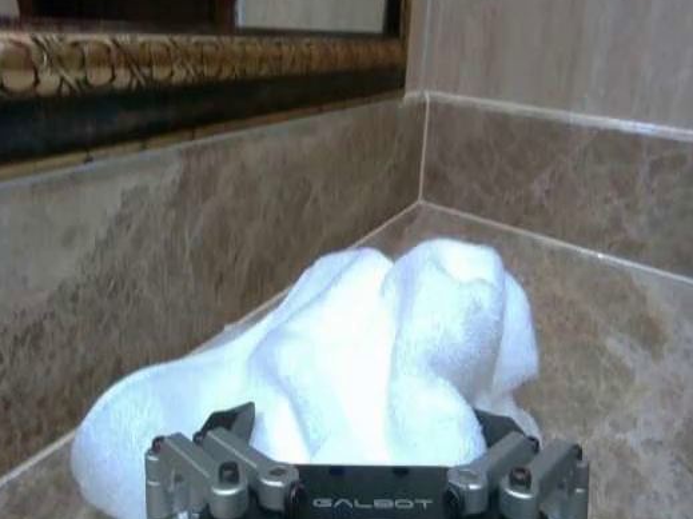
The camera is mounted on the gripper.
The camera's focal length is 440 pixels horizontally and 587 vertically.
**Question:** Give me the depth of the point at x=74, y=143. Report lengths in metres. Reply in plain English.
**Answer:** 0.233m from the camera.

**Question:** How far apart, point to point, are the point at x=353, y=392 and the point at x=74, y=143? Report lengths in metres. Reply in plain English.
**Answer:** Somewhere around 0.183m.

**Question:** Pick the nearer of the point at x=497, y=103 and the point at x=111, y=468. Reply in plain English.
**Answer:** Should be the point at x=111, y=468.

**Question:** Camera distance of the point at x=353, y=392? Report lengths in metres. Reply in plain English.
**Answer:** The camera is 0.184m from the point at x=353, y=392.

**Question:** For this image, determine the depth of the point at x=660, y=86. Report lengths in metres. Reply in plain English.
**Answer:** Roughly 0.484m from the viewpoint.

